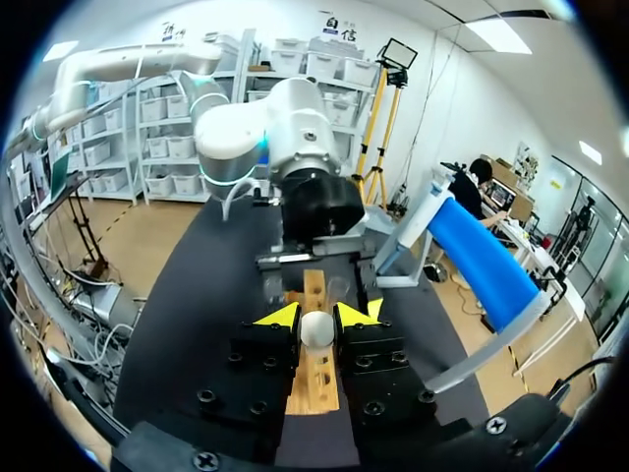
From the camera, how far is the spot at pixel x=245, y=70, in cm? 126.2
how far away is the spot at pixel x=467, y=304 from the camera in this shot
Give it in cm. 142.5
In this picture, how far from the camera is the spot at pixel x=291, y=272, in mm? 471
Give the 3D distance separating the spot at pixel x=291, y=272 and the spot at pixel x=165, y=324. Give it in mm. 306
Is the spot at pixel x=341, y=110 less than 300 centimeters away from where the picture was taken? Yes.
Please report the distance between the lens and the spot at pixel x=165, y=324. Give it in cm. 28.4
